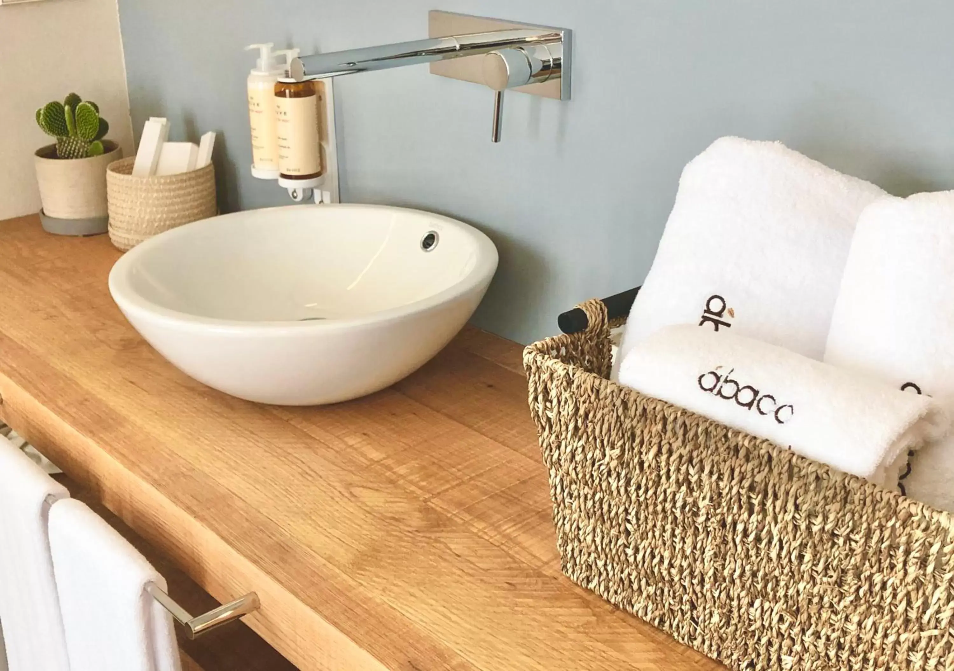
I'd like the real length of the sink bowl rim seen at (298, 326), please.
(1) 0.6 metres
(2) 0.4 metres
(2)
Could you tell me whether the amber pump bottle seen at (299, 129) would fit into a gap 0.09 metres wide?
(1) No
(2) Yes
(2)
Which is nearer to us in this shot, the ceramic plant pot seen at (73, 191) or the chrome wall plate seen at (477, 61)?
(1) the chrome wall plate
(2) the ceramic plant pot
(1)
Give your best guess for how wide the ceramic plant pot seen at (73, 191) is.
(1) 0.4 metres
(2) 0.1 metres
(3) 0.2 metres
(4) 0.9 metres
(2)
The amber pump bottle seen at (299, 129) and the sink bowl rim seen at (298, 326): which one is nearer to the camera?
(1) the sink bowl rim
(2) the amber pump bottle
(1)
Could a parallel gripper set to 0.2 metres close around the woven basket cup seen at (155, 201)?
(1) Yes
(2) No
(1)
